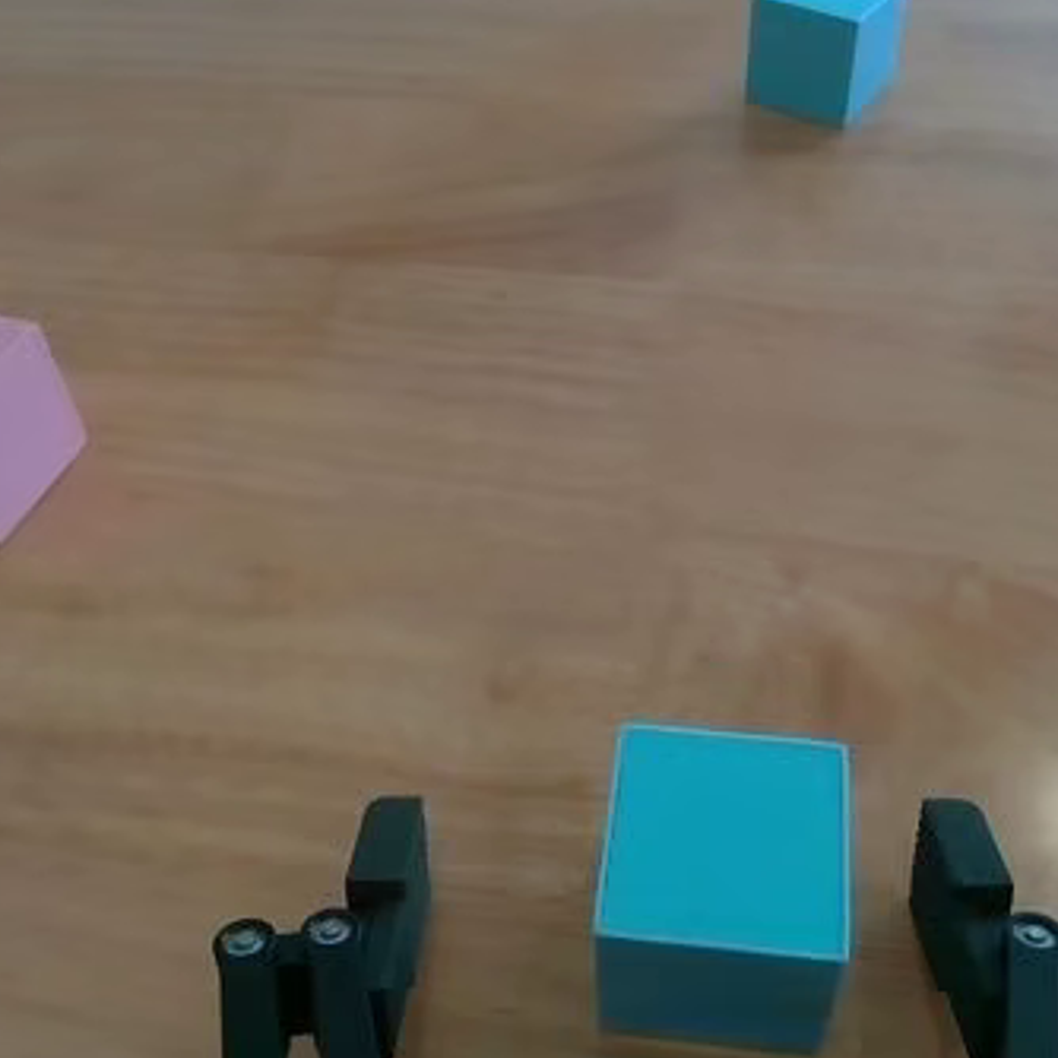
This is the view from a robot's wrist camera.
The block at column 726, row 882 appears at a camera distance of 6 inches.
